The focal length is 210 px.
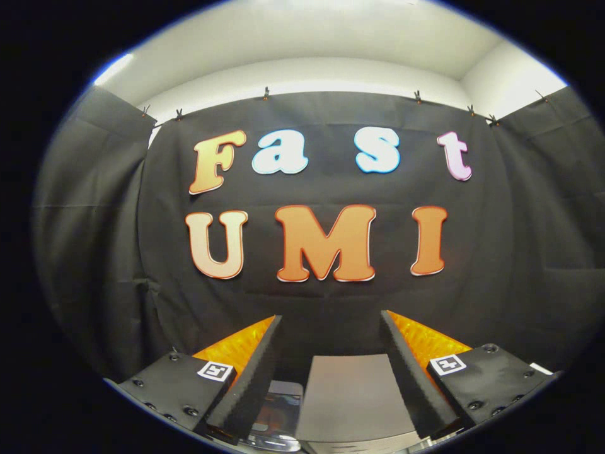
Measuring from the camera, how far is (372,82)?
0.842m

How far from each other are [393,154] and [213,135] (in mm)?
889

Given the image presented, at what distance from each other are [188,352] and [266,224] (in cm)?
92.7

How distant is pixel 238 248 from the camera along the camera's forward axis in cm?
82.1

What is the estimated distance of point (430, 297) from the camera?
704 mm

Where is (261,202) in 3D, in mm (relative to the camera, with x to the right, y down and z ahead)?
(-170, -116, 828)

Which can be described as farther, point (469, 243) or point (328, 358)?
point (469, 243)

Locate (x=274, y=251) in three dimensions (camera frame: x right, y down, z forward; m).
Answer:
(-0.111, 0.111, 0.801)

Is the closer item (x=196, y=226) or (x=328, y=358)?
(x=328, y=358)

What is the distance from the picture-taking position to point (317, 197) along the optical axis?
79.3cm

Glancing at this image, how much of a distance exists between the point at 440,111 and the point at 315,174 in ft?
2.764

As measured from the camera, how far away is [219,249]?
32.95 inches

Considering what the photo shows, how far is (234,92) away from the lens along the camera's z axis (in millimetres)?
943

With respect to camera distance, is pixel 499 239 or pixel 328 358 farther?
pixel 499 239

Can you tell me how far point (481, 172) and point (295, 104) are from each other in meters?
1.010

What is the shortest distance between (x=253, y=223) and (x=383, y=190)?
543 mm

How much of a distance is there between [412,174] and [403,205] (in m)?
0.160

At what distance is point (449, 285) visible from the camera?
2.285ft

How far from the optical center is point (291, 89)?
2.925 feet

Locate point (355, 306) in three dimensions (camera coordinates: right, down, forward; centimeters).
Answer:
(19.8, 35.4, 73.0)

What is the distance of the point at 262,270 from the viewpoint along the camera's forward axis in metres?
0.801
